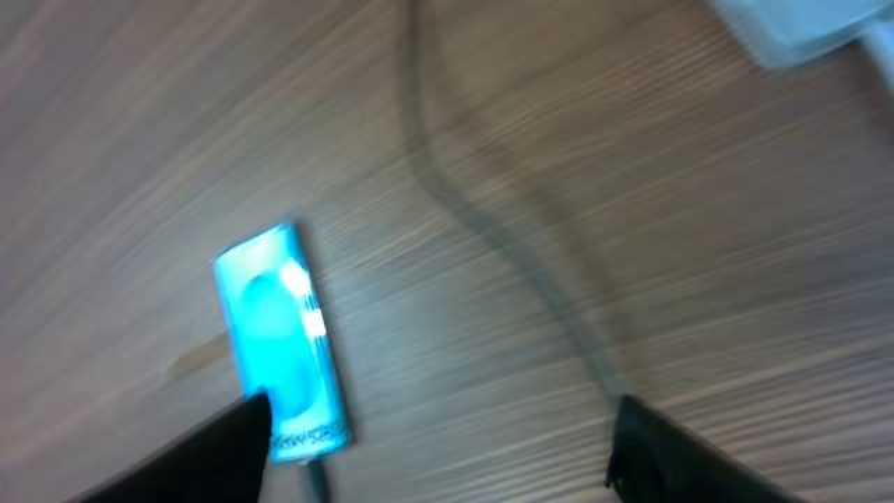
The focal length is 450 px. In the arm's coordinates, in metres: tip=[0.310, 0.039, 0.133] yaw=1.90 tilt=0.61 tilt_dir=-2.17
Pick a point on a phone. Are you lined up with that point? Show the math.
Phone: at (266, 285)
Spot straight below the gripper: (554, 332)
Offset right in the image ≈ -0.186 m
Offset up in the image ≈ 0.019 m
Image right, in the arm's axes = (cos(yaw), sin(yaw)) = (cos(1.90), sin(1.90)) = (-0.323, 0.946)
Image up, in the arm's axes = (-sin(yaw), cos(yaw)) = (-0.946, -0.323)
Move = offset right × image right + offset up × image up = -0.186 × (-0.323, 0.946) + 0.019 × (-0.946, -0.323) = (0.042, -0.182) m
Target = tip + move = (0.310, 0.039) + (0.042, -0.182) = (0.352, -0.143) m
Length of the move = √(0.042² + (-0.182)²) = 0.187 m
Lined up (within 0.02 m)? 0.187 ≥ 0.02, so no
